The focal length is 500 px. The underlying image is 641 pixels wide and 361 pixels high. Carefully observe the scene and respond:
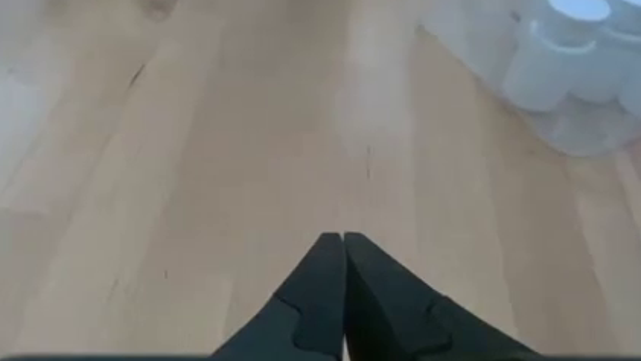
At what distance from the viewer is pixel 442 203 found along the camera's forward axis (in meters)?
0.292

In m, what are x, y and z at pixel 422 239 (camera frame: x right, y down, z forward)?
(0.055, 0.032, 0.274)

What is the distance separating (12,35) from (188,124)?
169mm

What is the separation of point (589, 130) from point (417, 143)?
11.5 cm

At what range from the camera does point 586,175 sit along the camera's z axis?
0.315 meters

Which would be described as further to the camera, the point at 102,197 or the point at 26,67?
the point at 26,67

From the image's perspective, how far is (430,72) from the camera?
370 millimetres

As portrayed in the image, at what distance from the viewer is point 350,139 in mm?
319

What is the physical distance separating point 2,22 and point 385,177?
31.8 centimetres

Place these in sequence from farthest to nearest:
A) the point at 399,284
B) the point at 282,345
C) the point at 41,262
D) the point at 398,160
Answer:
the point at 398,160 → the point at 41,262 → the point at 399,284 → the point at 282,345

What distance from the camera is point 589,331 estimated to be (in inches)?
9.76

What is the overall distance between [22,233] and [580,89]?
0.342 m

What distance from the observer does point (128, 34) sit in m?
0.372

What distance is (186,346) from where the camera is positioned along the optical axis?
0.224 m

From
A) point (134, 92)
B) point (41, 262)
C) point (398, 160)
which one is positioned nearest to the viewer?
point (41, 262)

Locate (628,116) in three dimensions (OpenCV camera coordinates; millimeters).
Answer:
(200, -42, 335)

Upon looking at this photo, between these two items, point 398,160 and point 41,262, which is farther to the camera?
point 398,160

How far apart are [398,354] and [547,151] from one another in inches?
11.65

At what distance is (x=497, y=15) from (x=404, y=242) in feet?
0.578

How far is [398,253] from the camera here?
10.48 inches

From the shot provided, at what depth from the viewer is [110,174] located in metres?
0.283

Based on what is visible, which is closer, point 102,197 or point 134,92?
point 102,197

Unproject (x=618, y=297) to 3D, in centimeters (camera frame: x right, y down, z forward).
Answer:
(15.3, 6.0, 26.2)
